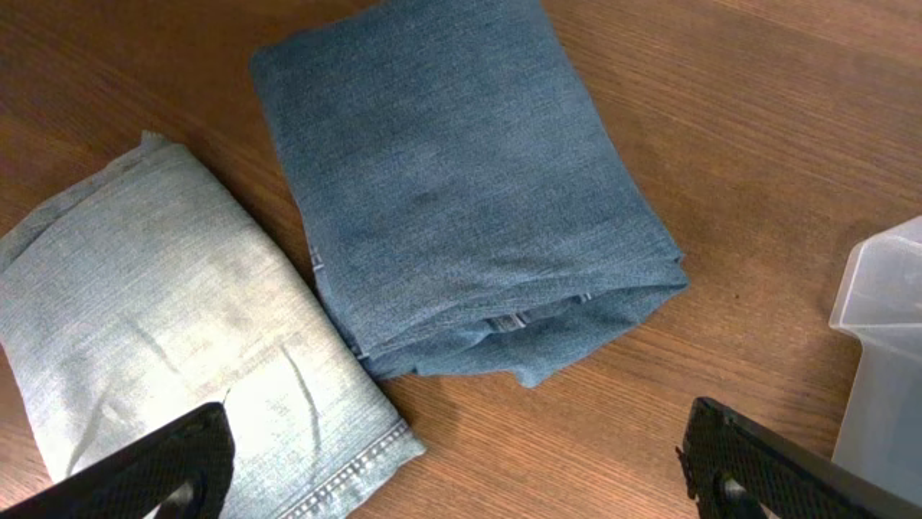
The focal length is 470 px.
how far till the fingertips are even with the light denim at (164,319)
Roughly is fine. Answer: approximately 15 cm
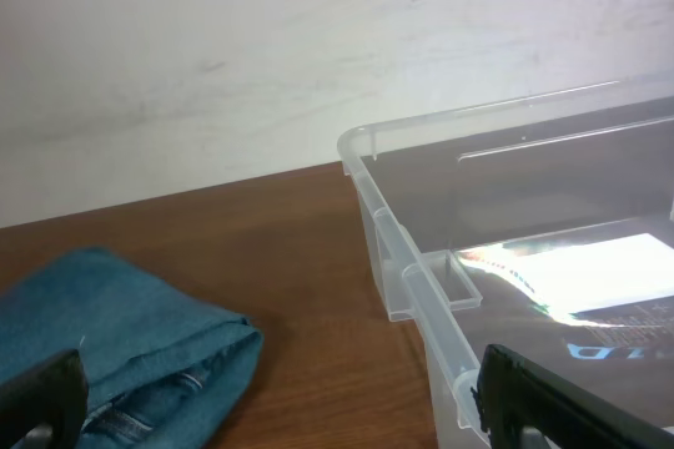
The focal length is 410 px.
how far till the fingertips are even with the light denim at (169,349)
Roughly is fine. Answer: approximately 13 cm
